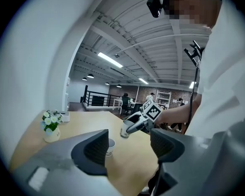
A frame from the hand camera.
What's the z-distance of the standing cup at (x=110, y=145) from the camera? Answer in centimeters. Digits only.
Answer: 30.0
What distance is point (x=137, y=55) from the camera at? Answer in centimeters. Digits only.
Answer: 210.2
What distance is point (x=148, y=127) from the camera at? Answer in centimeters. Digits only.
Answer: 27.2
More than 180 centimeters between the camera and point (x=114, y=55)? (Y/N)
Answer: Y
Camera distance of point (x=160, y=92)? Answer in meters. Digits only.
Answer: 3.865
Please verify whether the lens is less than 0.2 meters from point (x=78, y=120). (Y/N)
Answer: N
